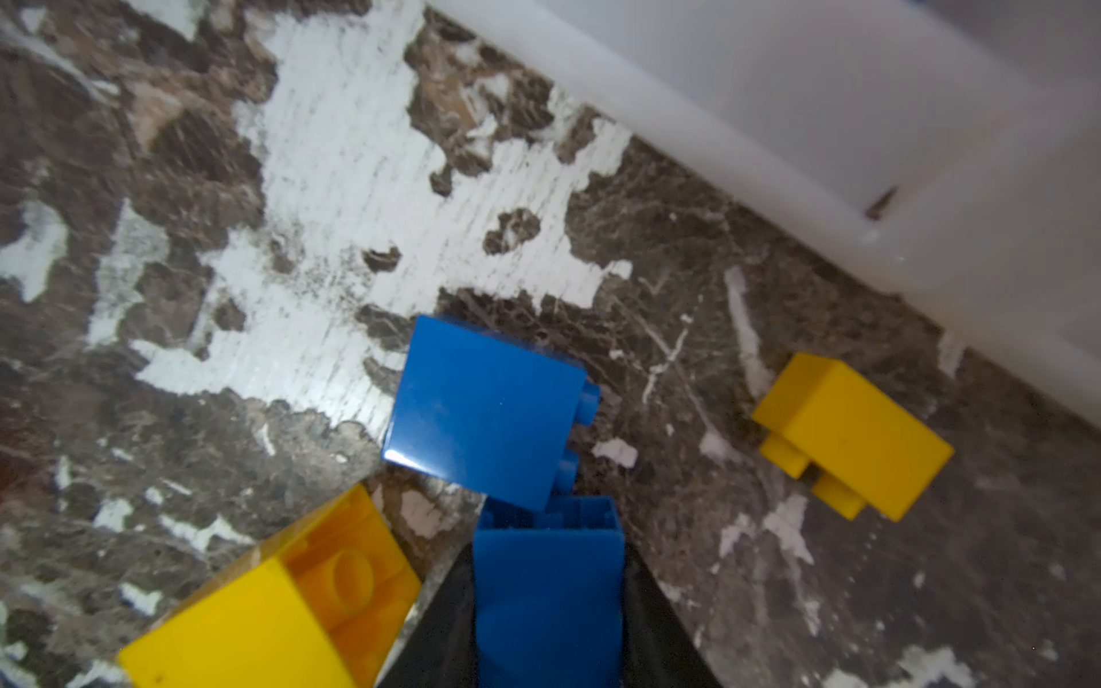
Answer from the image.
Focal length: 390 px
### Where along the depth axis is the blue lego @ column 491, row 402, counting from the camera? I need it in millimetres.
About 84 mm

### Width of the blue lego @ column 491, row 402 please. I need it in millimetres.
About 38 mm

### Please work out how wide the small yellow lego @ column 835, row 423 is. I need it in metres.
About 0.020 m

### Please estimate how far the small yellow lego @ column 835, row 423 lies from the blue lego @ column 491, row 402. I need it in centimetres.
About 7.3 cm

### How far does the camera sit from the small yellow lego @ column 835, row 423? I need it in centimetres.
About 8.2 cm

